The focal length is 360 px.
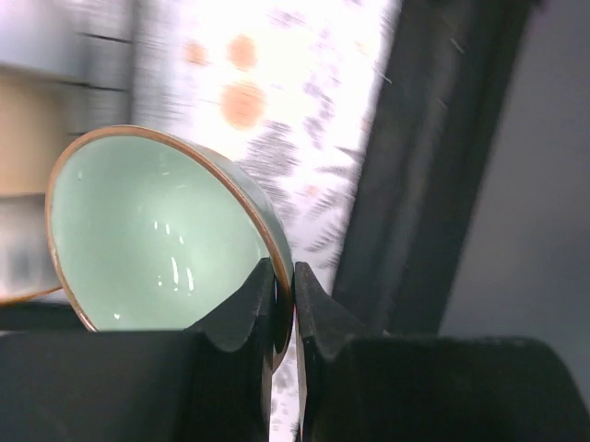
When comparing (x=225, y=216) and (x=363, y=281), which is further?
(x=363, y=281)

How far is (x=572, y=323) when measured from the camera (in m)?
0.381

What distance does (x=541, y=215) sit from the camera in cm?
35.2

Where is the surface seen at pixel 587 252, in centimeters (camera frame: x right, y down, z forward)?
(30.7, 2.9, 36.5)

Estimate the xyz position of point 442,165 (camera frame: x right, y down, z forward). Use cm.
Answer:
(14.3, -5.4, 33.1)

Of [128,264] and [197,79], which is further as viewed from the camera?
[197,79]

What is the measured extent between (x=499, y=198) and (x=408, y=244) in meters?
0.098

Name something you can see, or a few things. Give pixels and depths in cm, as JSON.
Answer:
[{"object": "bowl", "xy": [157, 230], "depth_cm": 17.4}]

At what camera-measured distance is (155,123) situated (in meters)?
0.299

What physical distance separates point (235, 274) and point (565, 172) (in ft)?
1.146

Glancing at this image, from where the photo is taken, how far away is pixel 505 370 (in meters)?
0.032

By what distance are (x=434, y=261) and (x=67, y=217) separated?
0.309 m

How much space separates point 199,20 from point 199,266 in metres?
0.216

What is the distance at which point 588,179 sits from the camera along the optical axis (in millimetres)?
349

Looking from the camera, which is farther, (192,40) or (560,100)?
(560,100)

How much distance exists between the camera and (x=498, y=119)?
1.076 feet

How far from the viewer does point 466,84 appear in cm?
31.9

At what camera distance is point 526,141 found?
335mm
